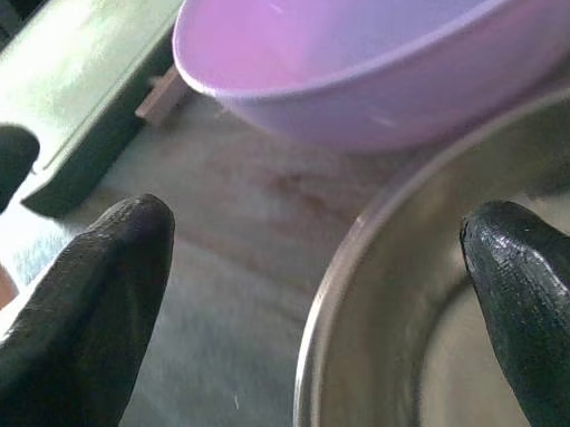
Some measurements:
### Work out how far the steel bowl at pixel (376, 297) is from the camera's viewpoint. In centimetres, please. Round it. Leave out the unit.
12

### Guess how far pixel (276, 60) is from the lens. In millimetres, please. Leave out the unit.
180

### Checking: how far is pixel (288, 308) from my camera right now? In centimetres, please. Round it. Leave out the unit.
15

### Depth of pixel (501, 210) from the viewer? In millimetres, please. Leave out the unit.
87

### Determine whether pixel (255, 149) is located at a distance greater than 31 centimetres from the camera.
no

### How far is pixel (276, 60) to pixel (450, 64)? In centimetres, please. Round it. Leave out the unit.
10

